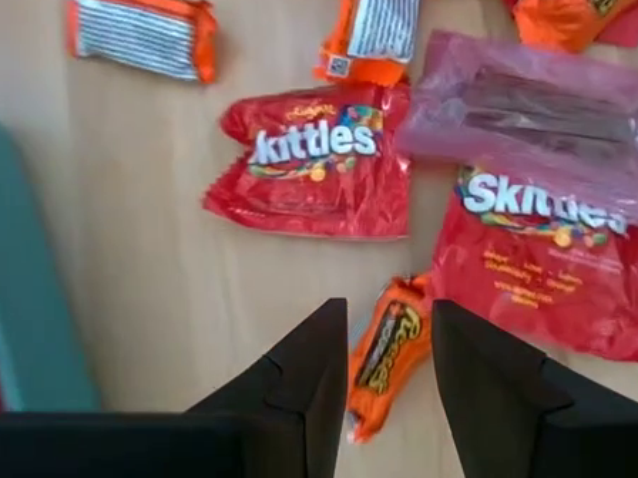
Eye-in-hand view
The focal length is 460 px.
- I want to know how far the surface at column 577, row 340 is from the camera.
A: 10.3 centimeters
B: 7.0 centimeters
C: 21.9 centimeters
D: 15.0 centimeters
- D
- I want to know how far the surface at column 406, row 13 is from the camera.
A: 17.6 centimeters
B: 32.3 centimeters
- A
- I want to know how far the pink wrapper located at column 566, row 114 is from the camera.
A: 26.9 centimeters
B: 10.4 centimeters
C: 16.7 centimeters
D: 6.4 centimeters
- C
- I want to know how far the surface at column 46, row 211 is from the camera.
A: 43.5 centimeters
B: 30.8 centimeters
C: 15.4 centimeters
D: 21.8 centimeters
- D
- I want to know how far the surface at column 252, row 245 is from the camera.
A: 19.5 centimeters
B: 9.5 centimeters
- A
- I want to know how far the surface at column 628, row 302 is from the camera.
A: 21.5 centimeters
B: 15.0 centimeters
C: 44.2 centimeters
D: 30.8 centimeters
- B
- Would the surface at column 229, row 175 be more than 9 centimeters from the camera in this shot?
A: Yes
B: No
- A
